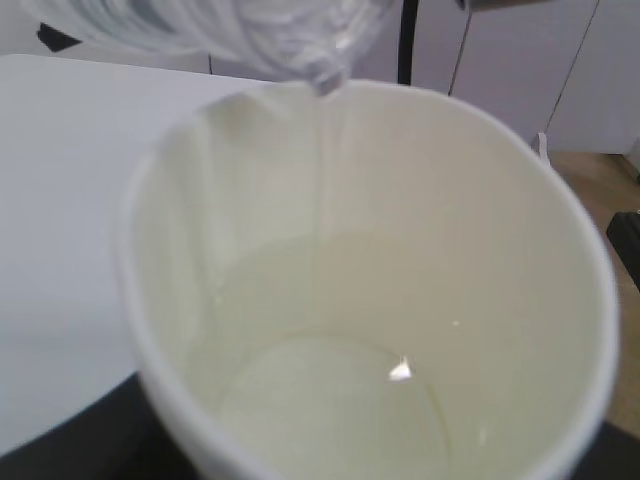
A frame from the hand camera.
Question: How far is the spot at pixel (596, 49) from me, looking through this camera? I need it in millimetres. Just the number.
Answer: 1647

Question: How far is the spot at pixel (88, 85) from me, looking through this camera? I need it in millimetres. Just the number.
Answer: 612

Question: How far is the spot at pixel (509, 50) from me, looking through this camera? I need it in millimetres. Just the number.
Answer: 1625

Question: How far is the spot at pixel (145, 121) from me, looking through this camera? I need it in millimetres. Just the number.
Answer: 553

Question: How far is the spot at pixel (27, 168) from me, looking through this camera? I need it in millimetres. Just the number.
Answer: 468

Question: How far is the spot at pixel (475, 72) from me, looking through this camera? I need it in millimetres. Just the number.
Answer: 1674

